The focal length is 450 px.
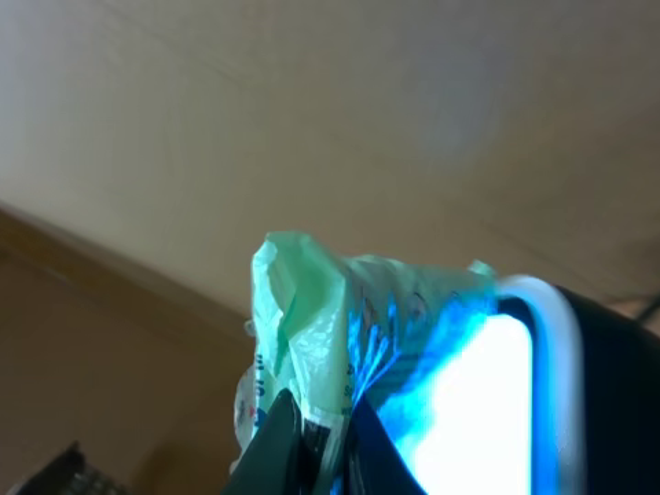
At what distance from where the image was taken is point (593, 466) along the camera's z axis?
0.371 ft

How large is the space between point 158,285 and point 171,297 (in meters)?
0.04

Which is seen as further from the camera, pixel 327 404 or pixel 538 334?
pixel 538 334

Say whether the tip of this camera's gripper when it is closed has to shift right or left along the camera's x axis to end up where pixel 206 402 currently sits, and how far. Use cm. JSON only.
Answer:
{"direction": "left", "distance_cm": 25.7}

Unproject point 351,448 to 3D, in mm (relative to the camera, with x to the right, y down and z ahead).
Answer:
(3, 33, 73)

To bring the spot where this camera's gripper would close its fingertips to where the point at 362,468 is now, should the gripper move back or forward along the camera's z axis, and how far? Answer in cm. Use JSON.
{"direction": "back", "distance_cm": 3.3}

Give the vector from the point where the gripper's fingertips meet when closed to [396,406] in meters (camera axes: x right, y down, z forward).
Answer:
(0.020, 0.011, 0.033)

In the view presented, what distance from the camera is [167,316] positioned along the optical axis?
94.0cm

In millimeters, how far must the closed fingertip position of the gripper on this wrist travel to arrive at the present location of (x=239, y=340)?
906

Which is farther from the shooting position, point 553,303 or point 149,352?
point 149,352

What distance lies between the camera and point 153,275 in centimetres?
94.2

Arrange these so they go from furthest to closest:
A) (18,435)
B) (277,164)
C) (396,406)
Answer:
(18,435), (277,164), (396,406)

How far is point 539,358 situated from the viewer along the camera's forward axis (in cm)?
12.9

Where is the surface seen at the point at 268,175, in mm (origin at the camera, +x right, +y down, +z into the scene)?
(-41, -48, 296)

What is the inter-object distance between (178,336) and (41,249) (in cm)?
33.0

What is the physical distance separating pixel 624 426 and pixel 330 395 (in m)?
0.09

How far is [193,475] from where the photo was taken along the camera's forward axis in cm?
90.4

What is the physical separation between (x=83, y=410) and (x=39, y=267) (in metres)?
0.30

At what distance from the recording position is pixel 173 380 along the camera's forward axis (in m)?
0.92

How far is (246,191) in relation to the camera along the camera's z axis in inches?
13.26

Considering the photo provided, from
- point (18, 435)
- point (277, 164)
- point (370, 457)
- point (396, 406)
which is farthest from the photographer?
point (18, 435)

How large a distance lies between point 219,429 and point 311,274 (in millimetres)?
942

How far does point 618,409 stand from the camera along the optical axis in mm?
121

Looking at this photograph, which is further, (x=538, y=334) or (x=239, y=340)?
(x=239, y=340)

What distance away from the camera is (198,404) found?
927 millimetres

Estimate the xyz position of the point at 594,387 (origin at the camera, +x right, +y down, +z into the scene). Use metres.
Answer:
(0.072, 0.038, 0.120)
